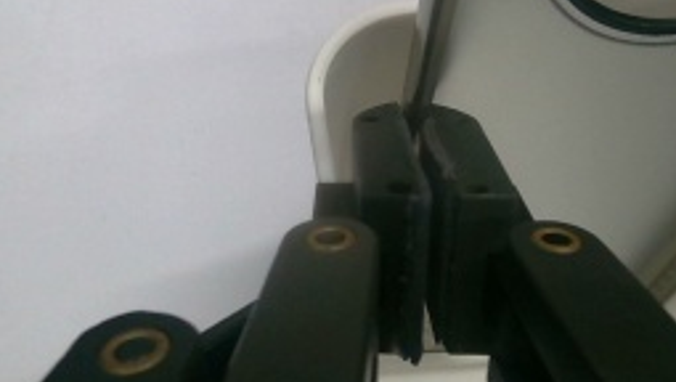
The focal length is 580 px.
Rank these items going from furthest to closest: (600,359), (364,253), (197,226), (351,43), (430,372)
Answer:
(197,226)
(430,372)
(351,43)
(364,253)
(600,359)

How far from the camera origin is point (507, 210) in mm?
81

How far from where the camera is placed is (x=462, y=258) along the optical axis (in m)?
0.08

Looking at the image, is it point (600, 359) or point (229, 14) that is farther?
point (229, 14)

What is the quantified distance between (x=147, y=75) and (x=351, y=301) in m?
0.18

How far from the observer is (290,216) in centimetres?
19.7

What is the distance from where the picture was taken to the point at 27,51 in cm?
22.2

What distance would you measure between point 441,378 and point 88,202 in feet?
0.43

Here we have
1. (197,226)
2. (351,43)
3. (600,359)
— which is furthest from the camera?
(197,226)

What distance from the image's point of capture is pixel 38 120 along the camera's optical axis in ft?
0.69

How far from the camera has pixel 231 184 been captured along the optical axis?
20.2 cm

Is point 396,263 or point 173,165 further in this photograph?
point 173,165

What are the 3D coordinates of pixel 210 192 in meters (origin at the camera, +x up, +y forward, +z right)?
(-0.001, 0.201, -0.043)

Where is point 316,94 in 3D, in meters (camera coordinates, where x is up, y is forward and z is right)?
(0.017, 0.100, -0.003)

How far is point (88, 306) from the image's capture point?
18.6cm

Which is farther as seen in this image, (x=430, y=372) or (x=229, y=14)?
(x=229, y=14)

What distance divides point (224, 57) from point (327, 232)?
15.8 cm

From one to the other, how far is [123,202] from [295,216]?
5.8 cm

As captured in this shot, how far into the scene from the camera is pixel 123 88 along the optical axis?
0.22m

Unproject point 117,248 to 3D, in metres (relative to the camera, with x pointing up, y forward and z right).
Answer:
(-0.019, 0.193, -0.072)

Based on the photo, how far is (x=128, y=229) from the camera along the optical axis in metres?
0.20

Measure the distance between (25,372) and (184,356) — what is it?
0.482 ft

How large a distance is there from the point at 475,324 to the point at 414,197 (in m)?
0.02
